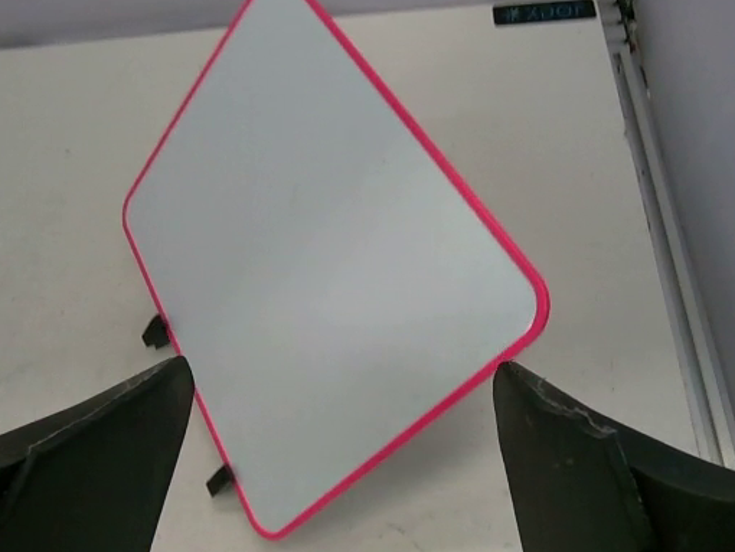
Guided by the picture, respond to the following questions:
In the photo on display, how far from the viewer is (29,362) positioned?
1.700 feet

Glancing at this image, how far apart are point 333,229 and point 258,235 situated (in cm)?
7.4

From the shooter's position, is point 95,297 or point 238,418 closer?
point 238,418

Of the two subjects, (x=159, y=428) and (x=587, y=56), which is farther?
(x=587, y=56)

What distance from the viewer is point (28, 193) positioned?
60.8 cm

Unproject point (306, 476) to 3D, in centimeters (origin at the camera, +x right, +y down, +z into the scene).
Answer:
(-4.2, 13.7, 37.8)

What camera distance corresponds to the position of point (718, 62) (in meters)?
0.48

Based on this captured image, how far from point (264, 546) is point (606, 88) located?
53.4cm

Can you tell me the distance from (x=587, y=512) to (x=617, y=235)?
46.3 centimetres

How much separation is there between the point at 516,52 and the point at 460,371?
431 mm

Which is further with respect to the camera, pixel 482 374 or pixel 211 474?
pixel 211 474

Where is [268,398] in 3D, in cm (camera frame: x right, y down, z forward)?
(-7.2, 8.9, 40.6)

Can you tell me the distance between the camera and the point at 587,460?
0.299 feet

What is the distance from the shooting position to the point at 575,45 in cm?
60.8

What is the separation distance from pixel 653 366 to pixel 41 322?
0.55 meters

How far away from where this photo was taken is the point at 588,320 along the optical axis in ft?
1.56

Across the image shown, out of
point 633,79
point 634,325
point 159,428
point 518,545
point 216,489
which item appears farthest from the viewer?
point 633,79

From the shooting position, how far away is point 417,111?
0.59 metres

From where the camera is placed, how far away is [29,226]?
0.59m

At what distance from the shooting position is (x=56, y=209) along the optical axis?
594 millimetres

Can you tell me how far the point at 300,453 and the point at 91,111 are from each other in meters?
0.49

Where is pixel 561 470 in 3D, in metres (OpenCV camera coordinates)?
(0.036, 0.036, 0.102)

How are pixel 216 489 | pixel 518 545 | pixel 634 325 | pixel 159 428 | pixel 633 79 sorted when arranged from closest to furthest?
pixel 159 428
pixel 518 545
pixel 216 489
pixel 634 325
pixel 633 79
